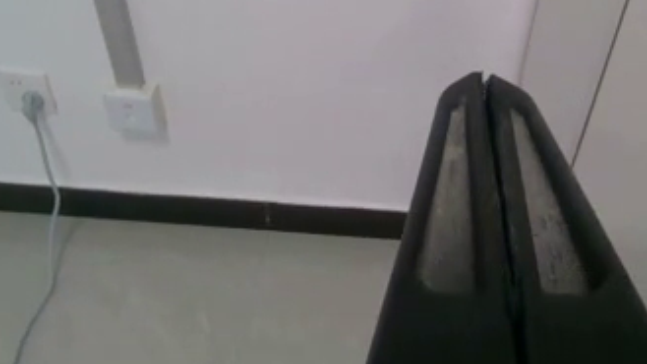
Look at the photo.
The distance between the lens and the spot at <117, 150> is 117cm.
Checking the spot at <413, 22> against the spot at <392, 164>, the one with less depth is the spot at <413, 22>.
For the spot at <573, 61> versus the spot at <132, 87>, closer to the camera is the spot at <573, 61>.
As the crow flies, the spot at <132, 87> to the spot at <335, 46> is 32cm.
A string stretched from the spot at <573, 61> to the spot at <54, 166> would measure 92cm.
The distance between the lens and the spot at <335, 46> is 97cm.
